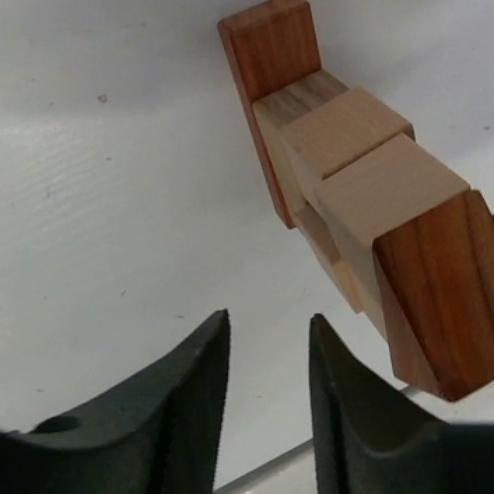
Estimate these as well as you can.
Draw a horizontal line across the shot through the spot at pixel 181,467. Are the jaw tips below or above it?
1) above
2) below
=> 1
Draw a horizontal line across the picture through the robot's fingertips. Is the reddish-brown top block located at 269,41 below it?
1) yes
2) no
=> 2
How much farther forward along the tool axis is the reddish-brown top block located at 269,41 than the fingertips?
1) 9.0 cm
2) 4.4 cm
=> 1
